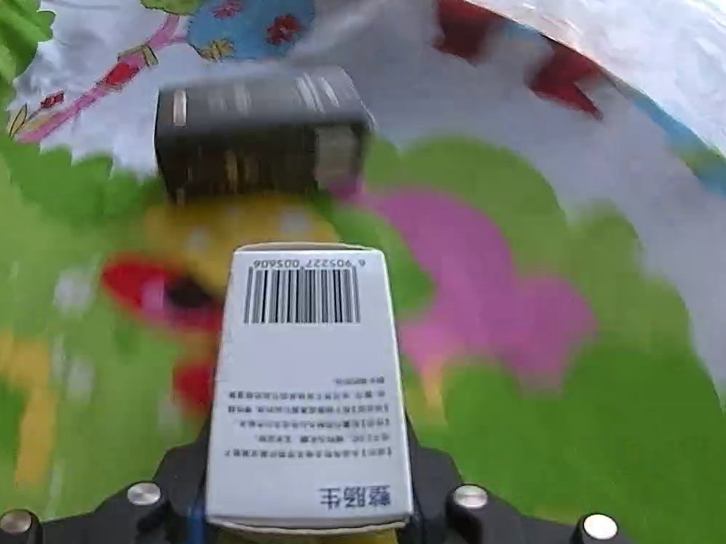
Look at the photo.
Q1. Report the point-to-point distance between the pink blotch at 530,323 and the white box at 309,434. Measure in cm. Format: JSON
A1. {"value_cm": 9.9}

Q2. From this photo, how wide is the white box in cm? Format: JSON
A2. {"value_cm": 3.9}

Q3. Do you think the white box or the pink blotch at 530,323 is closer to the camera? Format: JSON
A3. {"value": "white box"}

